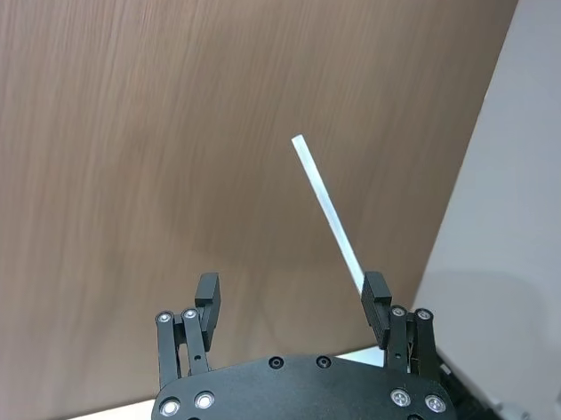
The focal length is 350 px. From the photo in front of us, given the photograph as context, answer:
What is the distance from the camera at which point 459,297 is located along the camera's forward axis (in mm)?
700

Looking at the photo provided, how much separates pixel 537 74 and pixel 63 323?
2.638 ft

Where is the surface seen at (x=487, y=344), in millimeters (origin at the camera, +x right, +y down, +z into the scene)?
(388, 253, 649)

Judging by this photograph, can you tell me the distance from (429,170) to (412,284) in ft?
0.880

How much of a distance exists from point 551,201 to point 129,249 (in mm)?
662

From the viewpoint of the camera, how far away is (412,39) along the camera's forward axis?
1.796ft

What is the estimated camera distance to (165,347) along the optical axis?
14.5cm

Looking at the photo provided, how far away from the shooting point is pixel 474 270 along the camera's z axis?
67.9 cm

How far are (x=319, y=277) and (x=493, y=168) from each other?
39.9 cm

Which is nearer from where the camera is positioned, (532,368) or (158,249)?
(158,249)

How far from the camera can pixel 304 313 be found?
610 millimetres

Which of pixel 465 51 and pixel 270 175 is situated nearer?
pixel 270 175

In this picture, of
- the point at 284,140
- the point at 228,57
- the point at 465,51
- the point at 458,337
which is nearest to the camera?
the point at 228,57

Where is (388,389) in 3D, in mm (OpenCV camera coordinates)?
(35, 58, 113)

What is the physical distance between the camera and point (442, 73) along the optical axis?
1.988ft

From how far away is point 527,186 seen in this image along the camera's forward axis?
0.617m

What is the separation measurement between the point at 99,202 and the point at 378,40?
1.438 feet

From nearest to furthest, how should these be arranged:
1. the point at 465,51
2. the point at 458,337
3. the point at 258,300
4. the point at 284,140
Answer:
the point at 284,140, the point at 258,300, the point at 465,51, the point at 458,337

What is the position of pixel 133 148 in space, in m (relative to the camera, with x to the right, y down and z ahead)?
(-0.157, -0.066, 0.373)

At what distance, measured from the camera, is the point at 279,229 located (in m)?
0.521

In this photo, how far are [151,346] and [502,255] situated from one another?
0.614 metres

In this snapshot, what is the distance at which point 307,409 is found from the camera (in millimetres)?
105

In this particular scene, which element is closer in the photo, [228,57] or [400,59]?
[228,57]
